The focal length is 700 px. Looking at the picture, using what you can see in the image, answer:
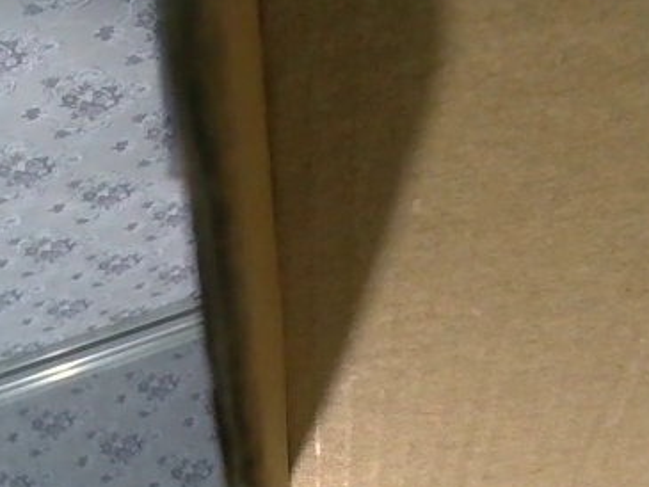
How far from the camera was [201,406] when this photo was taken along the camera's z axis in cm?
81.5

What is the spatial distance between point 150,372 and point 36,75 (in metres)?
0.429

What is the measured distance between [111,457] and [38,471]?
0.082 metres

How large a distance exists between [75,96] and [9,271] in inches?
8.63

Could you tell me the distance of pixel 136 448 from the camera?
77.2 cm

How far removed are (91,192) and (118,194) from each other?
1.06 inches

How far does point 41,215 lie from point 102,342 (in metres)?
0.247

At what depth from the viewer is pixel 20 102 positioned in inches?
20.30

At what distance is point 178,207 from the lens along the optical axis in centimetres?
70.3

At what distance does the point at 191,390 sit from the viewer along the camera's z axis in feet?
2.683

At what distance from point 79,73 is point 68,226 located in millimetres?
178

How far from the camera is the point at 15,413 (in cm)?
77.4

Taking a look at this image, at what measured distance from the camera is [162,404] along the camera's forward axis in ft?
2.655

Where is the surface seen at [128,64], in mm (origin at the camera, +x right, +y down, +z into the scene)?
(-150, -136, 537)

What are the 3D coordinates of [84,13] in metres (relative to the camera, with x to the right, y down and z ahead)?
(-0.167, -0.159, 0.487)

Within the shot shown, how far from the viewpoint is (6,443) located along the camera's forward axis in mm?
752

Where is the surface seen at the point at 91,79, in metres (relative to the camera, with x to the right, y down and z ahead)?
(-0.178, -0.125, 0.531)

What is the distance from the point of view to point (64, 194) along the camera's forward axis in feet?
2.014
